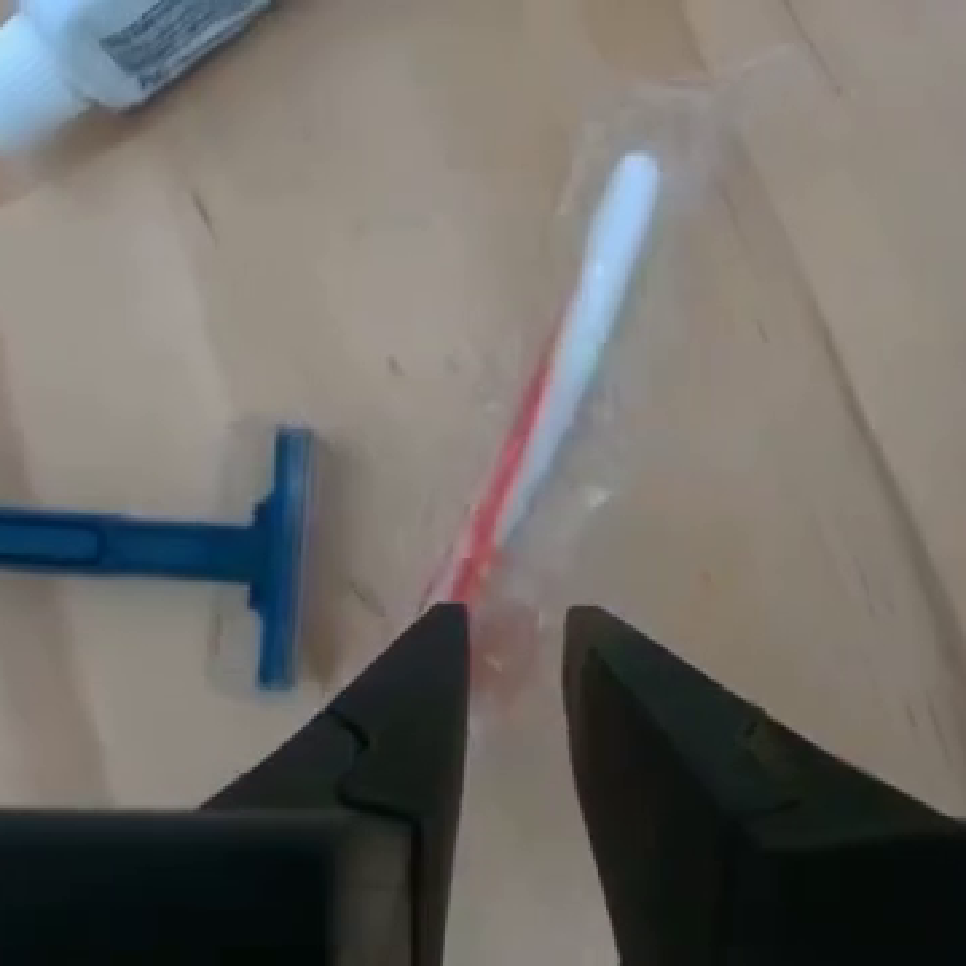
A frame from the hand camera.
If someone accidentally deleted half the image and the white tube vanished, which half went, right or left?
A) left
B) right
A
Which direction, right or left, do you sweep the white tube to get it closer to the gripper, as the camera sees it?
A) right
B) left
A
